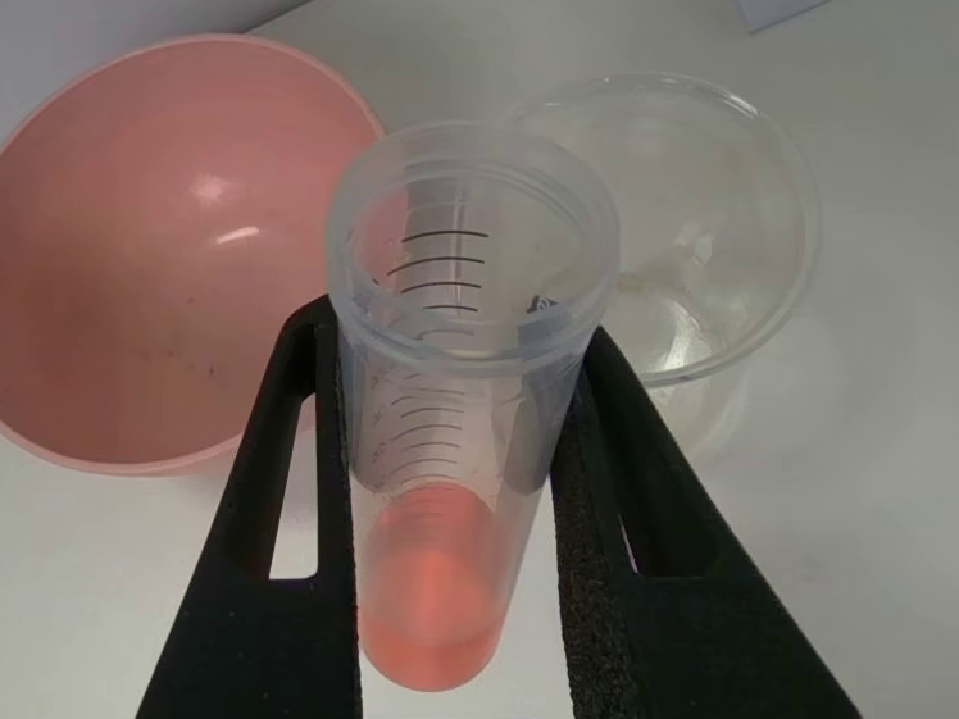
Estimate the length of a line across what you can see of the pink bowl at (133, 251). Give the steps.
Real span ≈ 14.8 cm
Edges: (28, 449), (263, 40)
Apparent span = √((263 − 28)² + (449 − 40)²) = 472 px
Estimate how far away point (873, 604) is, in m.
0.243
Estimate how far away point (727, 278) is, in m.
0.276
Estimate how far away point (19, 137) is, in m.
0.280
